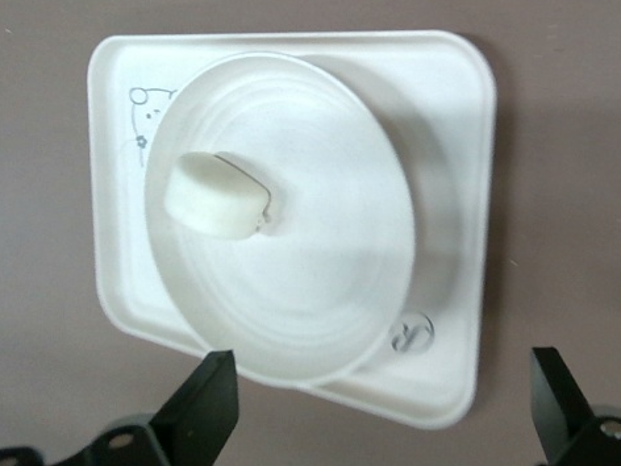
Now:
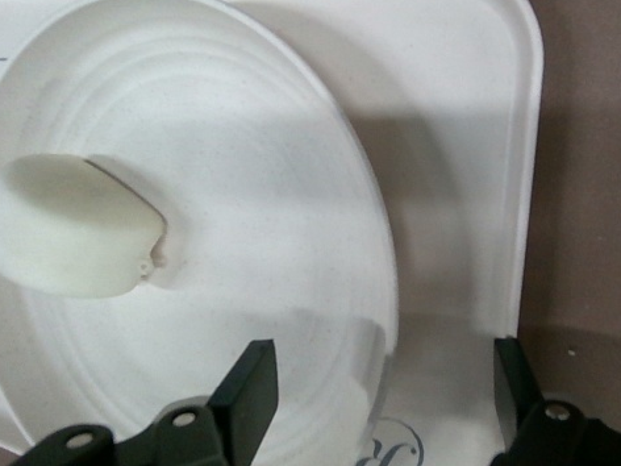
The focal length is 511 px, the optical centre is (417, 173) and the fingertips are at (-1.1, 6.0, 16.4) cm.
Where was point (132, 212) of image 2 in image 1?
[251, 187]
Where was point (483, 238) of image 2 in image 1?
[465, 195]
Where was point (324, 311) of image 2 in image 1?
[371, 245]
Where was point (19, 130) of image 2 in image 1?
[174, 138]
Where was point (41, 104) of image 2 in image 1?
[188, 121]
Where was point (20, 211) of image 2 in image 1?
[192, 186]
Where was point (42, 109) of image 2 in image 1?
[189, 124]
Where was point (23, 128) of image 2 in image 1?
[177, 136]
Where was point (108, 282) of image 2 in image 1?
[241, 230]
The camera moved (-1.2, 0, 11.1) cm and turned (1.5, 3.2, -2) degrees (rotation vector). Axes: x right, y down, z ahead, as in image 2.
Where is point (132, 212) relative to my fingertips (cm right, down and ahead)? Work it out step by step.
Same point in image 1: (251, 187)
Lens distortion: small
Corrected for the turn = (251, 187) rotated by (-1.5, -3.2, 2) degrees = (218, 194)
Shift in x = 218 - 132 = 86 px
Pixels from centre = 218 - 417 = -199 px
Depth = (focal length · move right - pixels from centre · move ahead) / shift = (511 · (-1.2) - (-199) · 11.1) / 86 = (-613.2 - (-2208.9)) / 86 = 1595.7 / 86 = 18.6 cm
Right of the camera = (x - centre x) · depth / focal length = (132 - 417) · 18.6 / 511 = -10.4 cm
Down from the camera = (y - centre y) · depth / focal length = (212 - 173) · 18.6 / 511 = 1.4 cm
From the fingertips = (right, down, depth) - fingertips = (-10.4, 1.4, 18.6) - (-1.1, 6.0, 16.4) = (-9.3, -4.6, 2.2) cm
Would closing now pinch that exact spot? no
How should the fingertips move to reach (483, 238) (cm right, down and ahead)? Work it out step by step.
Same point in image 1: (465, 195)
Lens distortion: small
Corrected for the turn = (465, 195) rotated by (-1.5, -3.2, 2) degrees = (435, 209)
Shift in x = 435 - 483 = -48 px
Pixels from centre = 435 - 417 = 18 px
Depth = (focal length · move right - pixels from centre · move ahead) / shift = (511 · (-1.2) - 18 · 11.1) / (-48) = (-613.2 - 199.8) / (-48) = -813 / (-48) = 16.9 cm
Right of the camera = (x - centre x) · depth / focal length = (483 - 417) · 16.9 / 511 = 2.2 cm
Down from the camera = (y - centre y) · depth / focal length = (238 - 173) · 16.9 / 511 = 2.1 cm
From the fingertips = (right, down, depth) - fingertips = (2.2, 2.1, 16.9) - (-1.1, 6.0, 16.4) = (3.3, -3.9, 0.5) cm
Would closing now pinch that exact spot? no
